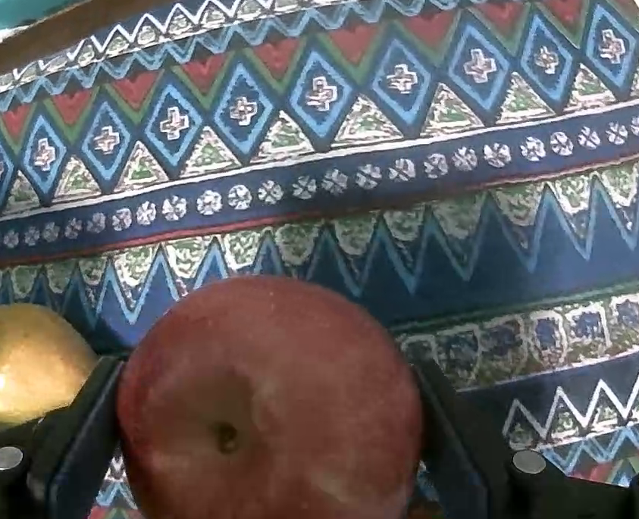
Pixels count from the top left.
pixel 617,398 z distance from camera: 14.9 cm.
far object pixel 628,174 vs pixel 206,115: Pixel 206,115.
distance camera to pixel 42,102: 20.2 cm.
depth of pixel 527,470: 7.4 cm.
pixel 515,76 camera distance: 18.5 cm.
pixel 236,39 distance from viewpoint: 20.0 cm.
pixel 617,398 / pixel 236,39 distance: 22.6 cm.
